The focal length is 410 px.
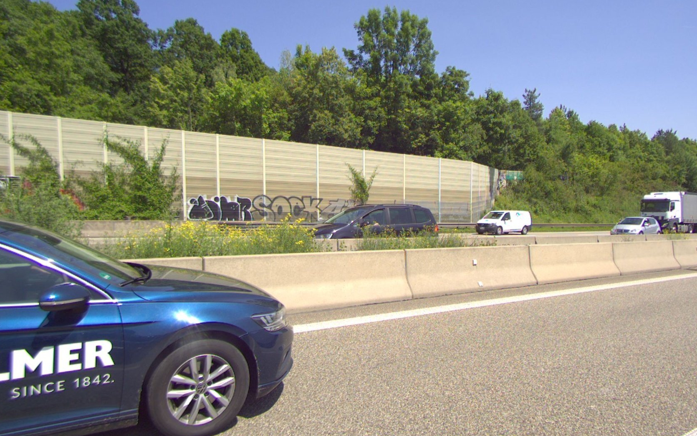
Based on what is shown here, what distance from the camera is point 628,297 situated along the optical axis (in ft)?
24.9

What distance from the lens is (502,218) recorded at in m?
32.4

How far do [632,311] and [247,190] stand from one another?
22.7 meters

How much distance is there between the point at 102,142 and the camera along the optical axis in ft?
71.2

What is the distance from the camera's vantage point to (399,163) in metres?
33.1

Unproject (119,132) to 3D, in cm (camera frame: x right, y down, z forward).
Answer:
(-1253, -449, 2212)

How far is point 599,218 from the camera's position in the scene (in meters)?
54.2

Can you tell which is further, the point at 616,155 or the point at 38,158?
the point at 616,155

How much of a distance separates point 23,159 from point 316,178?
650 inches

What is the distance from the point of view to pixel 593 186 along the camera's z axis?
2702 inches

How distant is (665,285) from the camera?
9.11 m

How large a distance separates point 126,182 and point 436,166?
935 inches

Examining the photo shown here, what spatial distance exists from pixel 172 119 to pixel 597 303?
1445 inches

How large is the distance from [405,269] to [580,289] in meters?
3.79

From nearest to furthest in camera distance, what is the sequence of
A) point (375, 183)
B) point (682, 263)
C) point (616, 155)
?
point (682, 263)
point (375, 183)
point (616, 155)

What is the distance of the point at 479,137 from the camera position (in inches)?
1735

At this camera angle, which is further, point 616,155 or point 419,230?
point 616,155

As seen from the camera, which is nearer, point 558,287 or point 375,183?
point 558,287

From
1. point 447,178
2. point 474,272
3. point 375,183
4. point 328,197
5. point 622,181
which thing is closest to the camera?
point 474,272

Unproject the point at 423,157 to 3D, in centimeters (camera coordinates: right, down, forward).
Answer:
(630, -487, 3446)

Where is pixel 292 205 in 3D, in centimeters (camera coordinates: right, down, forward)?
(-384, -82, 2797)

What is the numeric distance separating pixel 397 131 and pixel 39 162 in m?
26.5

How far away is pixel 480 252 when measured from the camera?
8.44 metres
